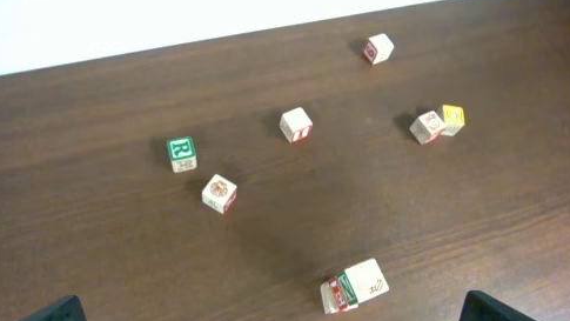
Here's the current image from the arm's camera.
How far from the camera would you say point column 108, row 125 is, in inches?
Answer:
I'd say 19 in.
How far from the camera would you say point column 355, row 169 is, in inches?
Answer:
I'd say 20 in.
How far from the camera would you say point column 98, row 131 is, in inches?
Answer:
I'd say 19 in.
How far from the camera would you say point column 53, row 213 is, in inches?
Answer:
I'd say 17 in.
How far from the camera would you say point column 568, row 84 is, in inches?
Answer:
I'd say 26 in.
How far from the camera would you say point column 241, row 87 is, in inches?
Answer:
I'd say 22 in.
